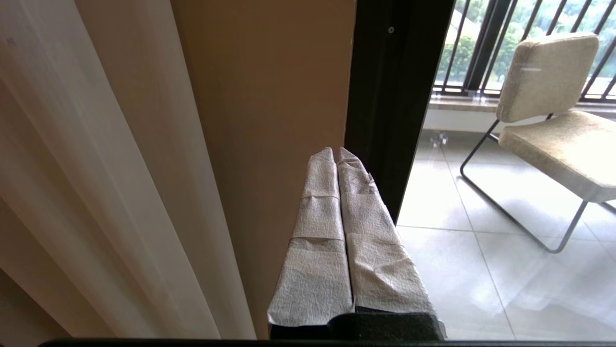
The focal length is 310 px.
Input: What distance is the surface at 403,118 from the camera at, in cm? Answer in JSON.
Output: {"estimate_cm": 44.9}
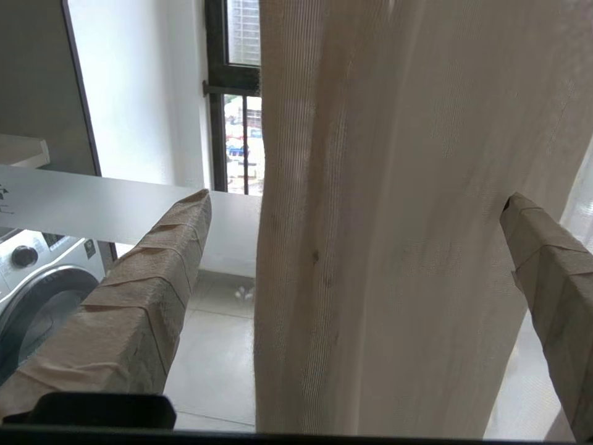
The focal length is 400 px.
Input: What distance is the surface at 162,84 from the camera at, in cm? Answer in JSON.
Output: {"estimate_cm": 177.7}
